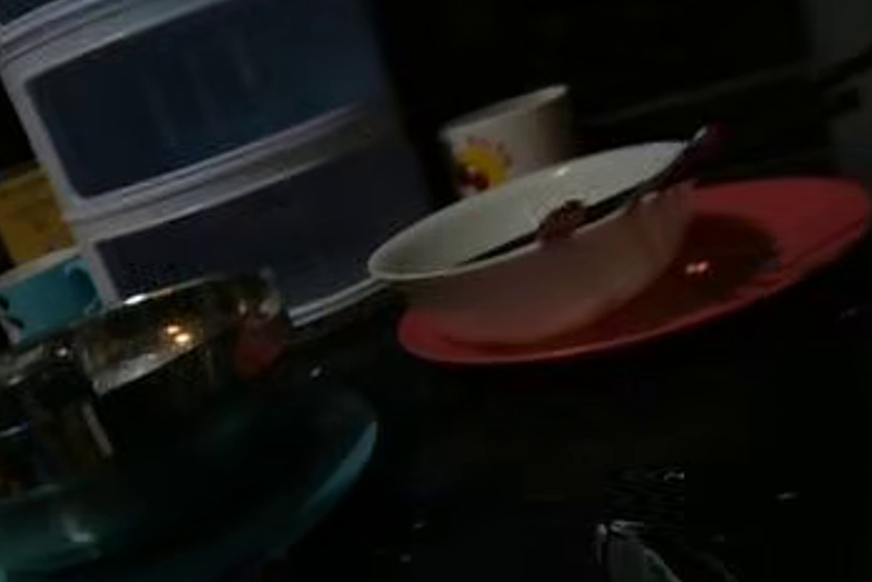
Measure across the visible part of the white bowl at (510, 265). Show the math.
True size ≈ 12.1 cm
Opposite edges: (409, 299), (689, 205)
Size in pixels = √((689 - 409)² + (299 - 205)²) = 295 px
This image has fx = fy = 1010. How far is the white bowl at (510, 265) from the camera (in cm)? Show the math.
Depth = focal length · true size / size in pixels = 1010 · 12.1 / 295 = 41.4 cm
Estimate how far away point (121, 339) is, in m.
0.441
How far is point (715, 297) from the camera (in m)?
0.413
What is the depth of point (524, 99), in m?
0.661
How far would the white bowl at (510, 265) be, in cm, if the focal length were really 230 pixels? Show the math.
Depth = focal length · true size / size in pixels = 230 · 12.1 / 295 = 9.4 cm
